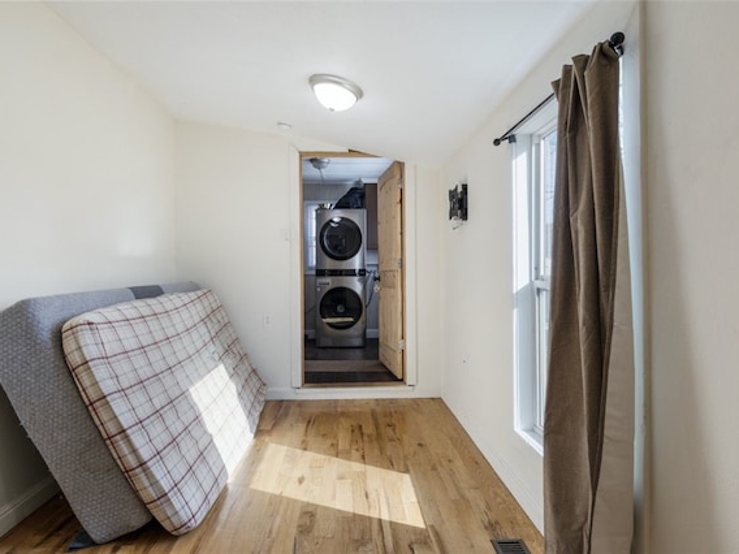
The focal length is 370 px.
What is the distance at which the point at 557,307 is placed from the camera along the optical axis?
1.23 m

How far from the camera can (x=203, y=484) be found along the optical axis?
165 centimetres

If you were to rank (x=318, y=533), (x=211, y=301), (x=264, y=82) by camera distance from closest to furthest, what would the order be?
(x=318, y=533) → (x=264, y=82) → (x=211, y=301)

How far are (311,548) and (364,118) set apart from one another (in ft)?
7.51

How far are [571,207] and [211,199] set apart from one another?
2742mm

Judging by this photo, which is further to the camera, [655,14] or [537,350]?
[537,350]

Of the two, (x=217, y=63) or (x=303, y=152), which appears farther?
(x=303, y=152)

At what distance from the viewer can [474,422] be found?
2.36m

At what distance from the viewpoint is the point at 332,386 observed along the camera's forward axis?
126 inches

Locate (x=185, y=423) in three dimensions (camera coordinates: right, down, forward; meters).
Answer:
(-0.87, 0.69, 1.73)

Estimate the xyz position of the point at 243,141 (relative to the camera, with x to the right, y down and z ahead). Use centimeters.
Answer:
(-105, -114, 308)

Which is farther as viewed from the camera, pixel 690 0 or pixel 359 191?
pixel 359 191

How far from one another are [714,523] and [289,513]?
1464mm

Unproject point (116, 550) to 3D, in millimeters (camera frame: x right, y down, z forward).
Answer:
(-983, 1061, 1413)

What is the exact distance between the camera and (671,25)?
944 mm

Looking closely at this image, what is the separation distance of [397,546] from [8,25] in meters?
2.61

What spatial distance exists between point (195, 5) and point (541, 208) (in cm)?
172

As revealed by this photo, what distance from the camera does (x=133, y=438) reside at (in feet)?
4.66

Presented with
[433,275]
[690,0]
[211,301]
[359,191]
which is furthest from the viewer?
[359,191]

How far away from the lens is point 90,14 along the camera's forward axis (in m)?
1.69

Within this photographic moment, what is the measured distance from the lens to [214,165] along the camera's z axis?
10.1 ft

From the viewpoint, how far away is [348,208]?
16.2ft

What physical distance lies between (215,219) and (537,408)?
2677 mm
